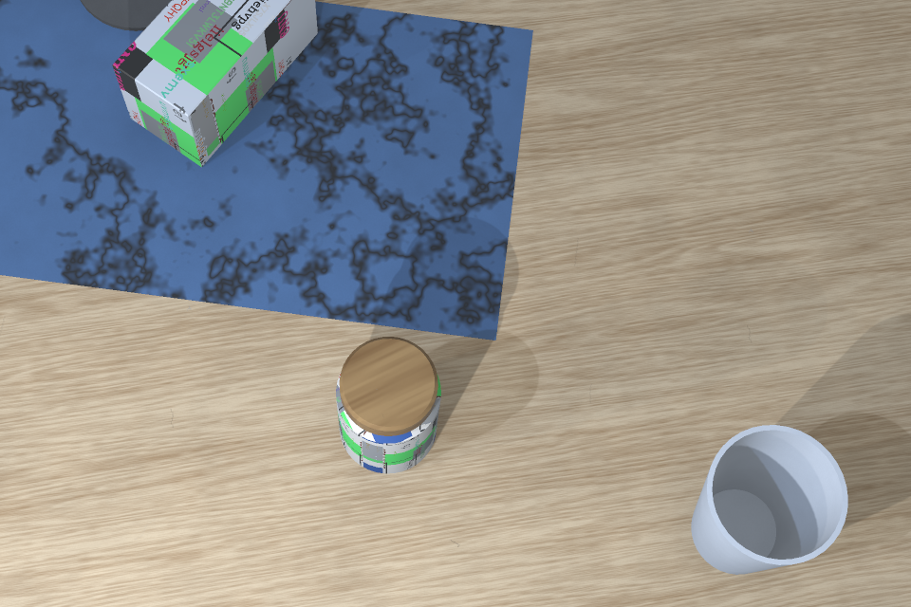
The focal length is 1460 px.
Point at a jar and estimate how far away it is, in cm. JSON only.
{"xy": [388, 404], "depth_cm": 81.1}
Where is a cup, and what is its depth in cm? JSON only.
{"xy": [769, 502], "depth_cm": 89.4}
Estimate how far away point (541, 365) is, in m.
0.927
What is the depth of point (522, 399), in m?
0.919
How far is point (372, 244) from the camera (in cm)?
95.0
